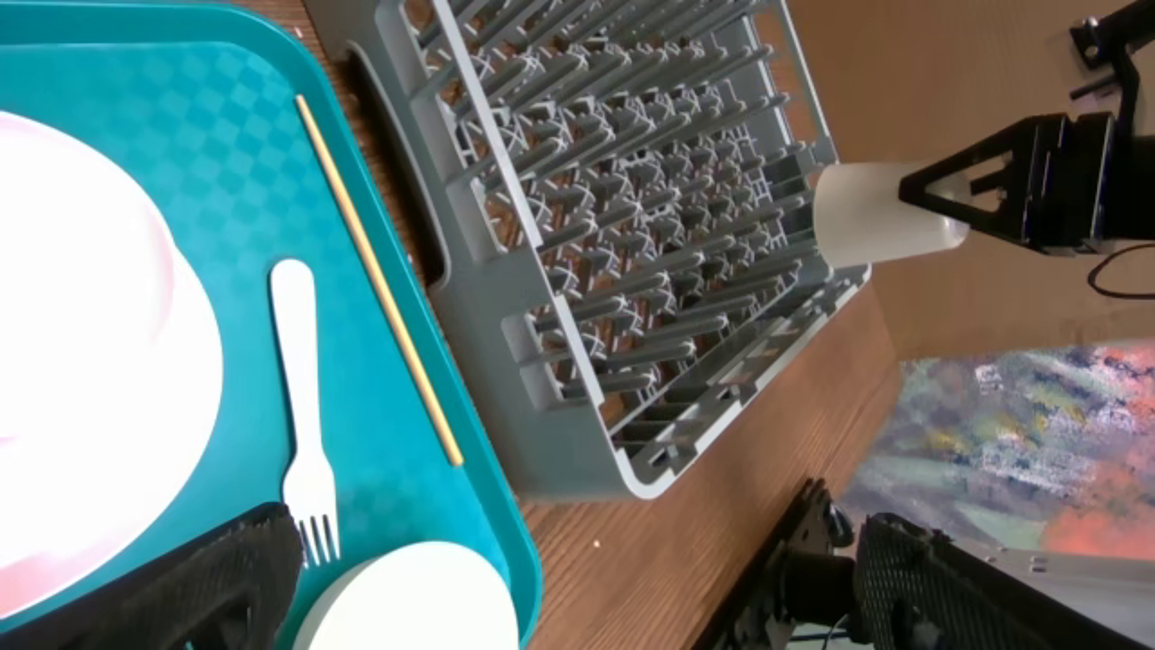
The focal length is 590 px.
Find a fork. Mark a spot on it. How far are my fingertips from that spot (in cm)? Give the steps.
Where the fingertips would meet: at (573, 534), depth: about 9.5 cm
Fork: at (311, 486), depth: about 30.3 cm
Ahead = object depth - fingertip depth = 30.3 - 9.5 = 20.8 cm
Right of the fingertips: about -13.8 cm
Down from the fingertips: about 4.9 cm
Straight-line distance = sqrt(ahead^2 + right^2 + down^2) = sqrt(20.8^2 + (-13.8)^2 + 4.9^2) = 25.4 cm
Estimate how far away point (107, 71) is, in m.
0.278
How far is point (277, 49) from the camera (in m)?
0.329
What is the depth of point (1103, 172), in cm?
30.1
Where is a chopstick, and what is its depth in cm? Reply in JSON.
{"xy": [338, 188], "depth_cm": 34.4}
